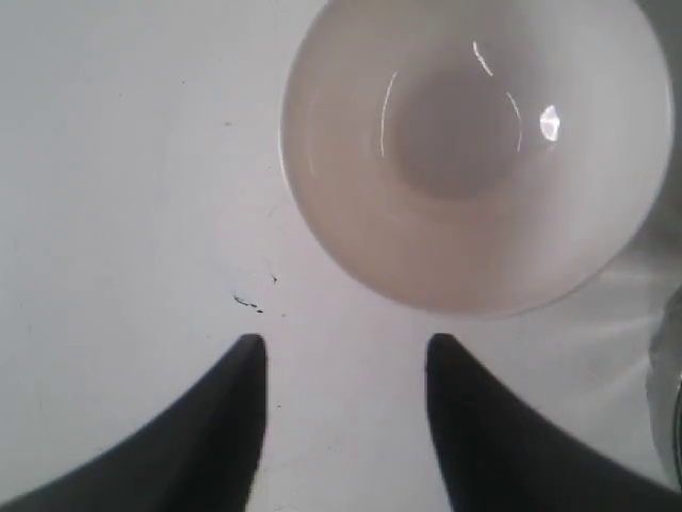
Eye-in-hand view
The range from the camera to the spot at [600, 28] is 6.1 in.
Of the spot at [471, 106] and the spot at [464, 463], the camera is closer to the spot at [464, 463].
The spot at [46, 352] is at a depth of 9.8 in.
Looking through the camera, the spot at [623, 399] is about 8.5 in away.
Between the spot at [471, 106] and the spot at [464, 463], the distance is 6.1 in.
